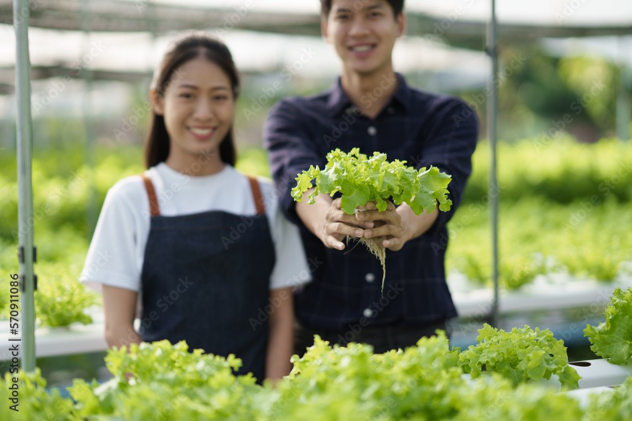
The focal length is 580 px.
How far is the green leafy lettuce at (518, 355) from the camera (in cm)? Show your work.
Endpoints: (457, 363), (577, 371)
Actual span ≈ 36.9 cm
Span in the image = √((577 - 457)² + (371 - 363)²) = 120 px
Depth = focal length · actual span / span in the image = 580 · 36.9 / 120 = 178.3 cm
